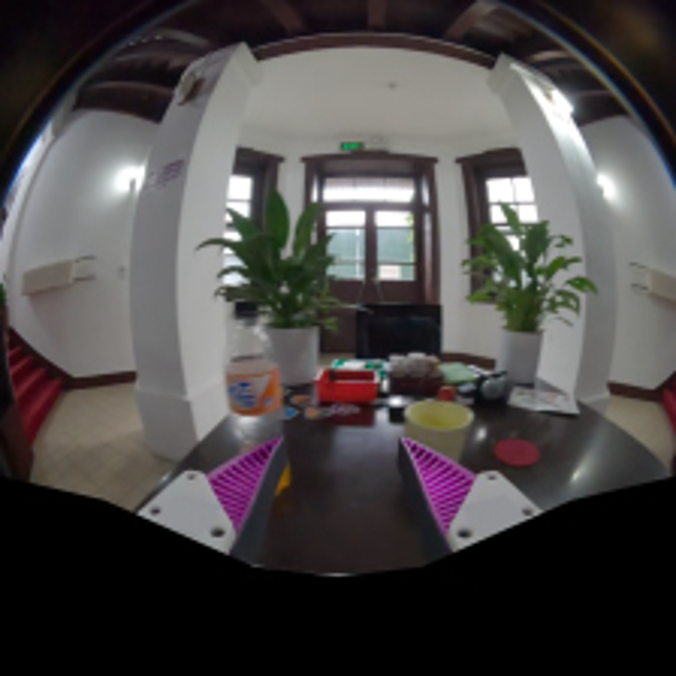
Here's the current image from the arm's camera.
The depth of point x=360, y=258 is 380.0 cm.
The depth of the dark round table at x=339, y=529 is 23.4 cm.
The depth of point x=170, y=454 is 128.4 cm.
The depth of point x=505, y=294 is 70.5 cm.
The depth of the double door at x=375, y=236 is 370.1 cm.
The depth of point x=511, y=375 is 66.6 cm.
